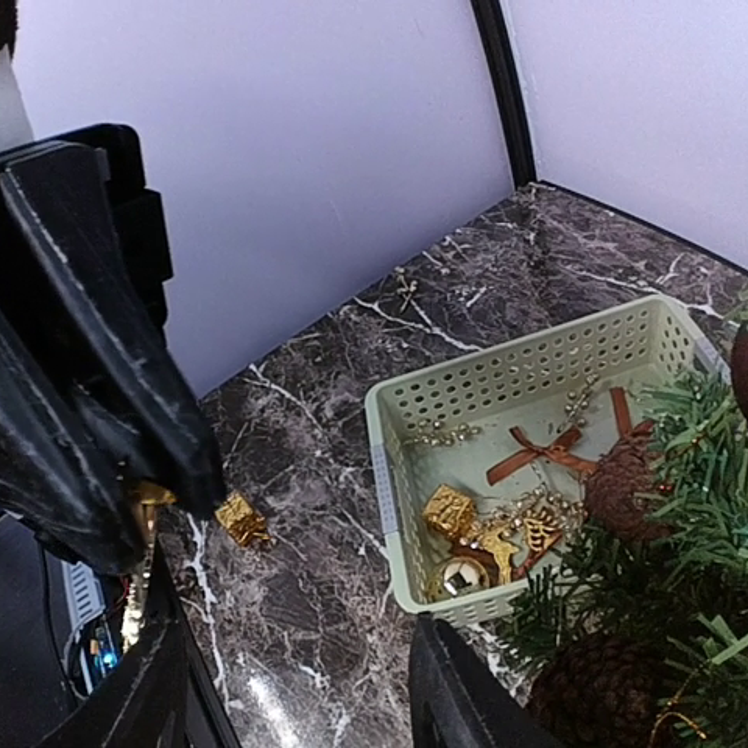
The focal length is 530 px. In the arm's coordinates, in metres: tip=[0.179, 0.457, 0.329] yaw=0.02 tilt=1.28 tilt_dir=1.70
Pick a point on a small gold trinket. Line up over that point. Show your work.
Small gold trinket: at (242, 521)
Going straight down, the gripper lands at: (297, 646)
Offset right in the picture ≈ -0.161 m
Offset up in the picture ≈ 0.223 m
Picture right, in the arm's axes = (cos(yaw), sin(yaw)) = (cos(0.02), sin(0.02)) = (1.000, 0.020)
Picture up, in the arm's axes = (-sin(yaw), cos(yaw)) = (-0.020, 1.000)
Move = offset right × picture right + offset up × picture up = -0.161 × (1.000, 0.020) + 0.223 × (-0.020, 1.000) = (-0.165, 0.220) m
Goal = tip + move = (0.179, 0.457) + (-0.165, 0.220) = (0.014, 0.677) m
Length of the move = √((-0.165)² + 0.220²) = 0.275 m
Lined up to begin with (within 0.02 m)? 0.275 ≥ 0.02, so no
